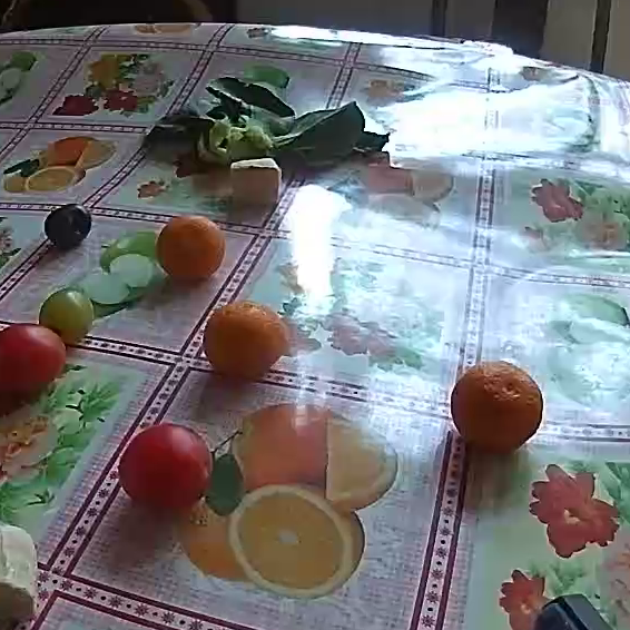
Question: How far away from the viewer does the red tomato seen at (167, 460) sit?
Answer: 0.231 metres.

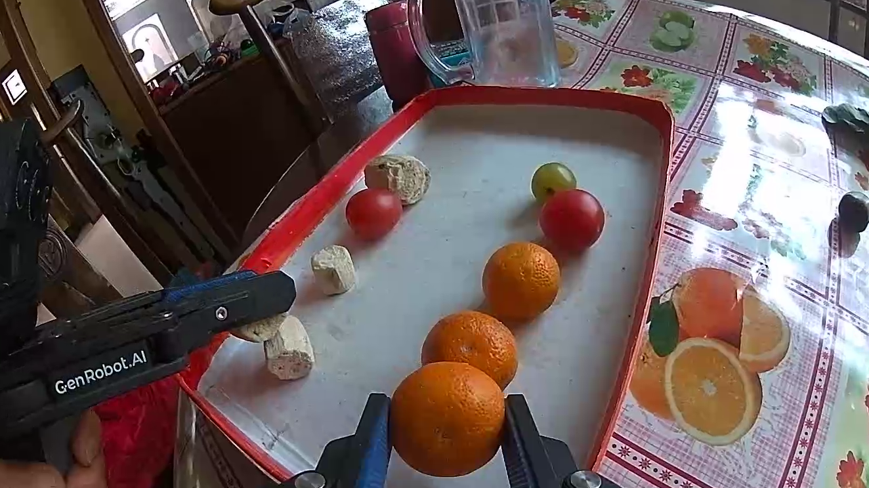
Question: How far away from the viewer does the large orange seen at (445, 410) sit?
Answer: 0.105 metres.

